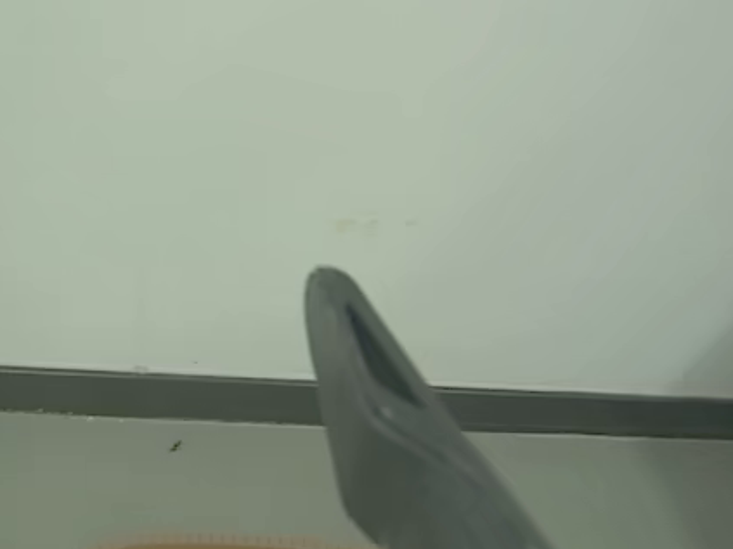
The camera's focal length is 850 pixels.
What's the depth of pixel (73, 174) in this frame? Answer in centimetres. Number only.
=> 57.6
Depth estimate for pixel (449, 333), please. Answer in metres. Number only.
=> 0.735
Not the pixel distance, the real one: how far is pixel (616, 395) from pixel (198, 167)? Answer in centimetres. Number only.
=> 43.2
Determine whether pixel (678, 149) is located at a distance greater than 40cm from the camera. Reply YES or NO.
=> YES.
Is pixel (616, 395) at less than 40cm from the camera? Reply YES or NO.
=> NO.
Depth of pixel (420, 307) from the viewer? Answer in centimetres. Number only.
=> 71.3
